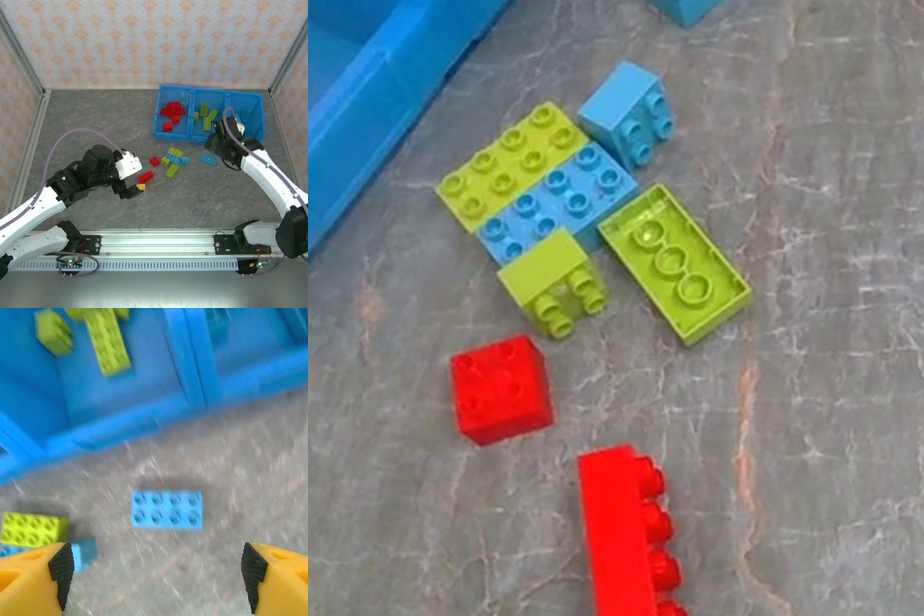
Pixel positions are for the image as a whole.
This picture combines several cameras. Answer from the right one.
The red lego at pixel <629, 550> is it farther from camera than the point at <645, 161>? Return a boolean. false
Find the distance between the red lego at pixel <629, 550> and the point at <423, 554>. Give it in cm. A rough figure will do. around 9 cm
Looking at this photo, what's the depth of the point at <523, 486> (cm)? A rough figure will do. around 32 cm
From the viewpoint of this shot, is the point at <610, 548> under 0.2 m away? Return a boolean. false
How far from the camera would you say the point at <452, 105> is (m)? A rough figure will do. around 0.41 m
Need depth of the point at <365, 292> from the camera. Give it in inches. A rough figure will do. around 15 in
